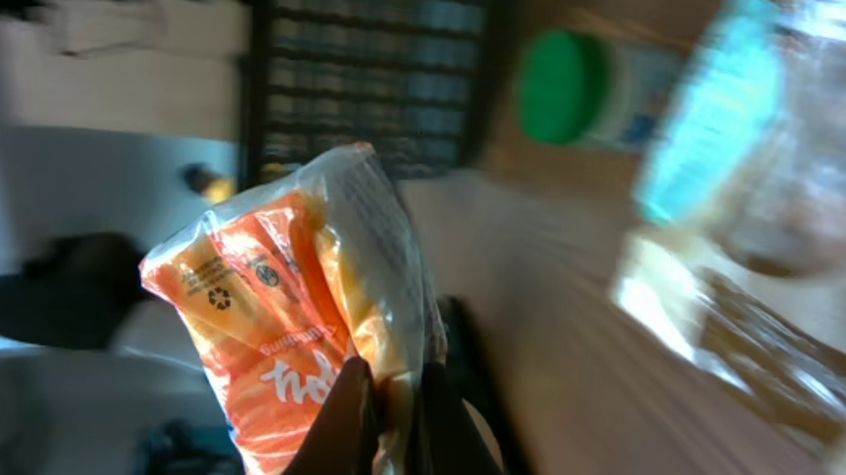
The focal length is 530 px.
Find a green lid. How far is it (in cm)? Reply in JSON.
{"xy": [564, 75], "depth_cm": 28.9}
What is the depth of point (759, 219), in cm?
21.4
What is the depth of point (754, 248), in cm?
21.1
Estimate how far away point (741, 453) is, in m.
0.26
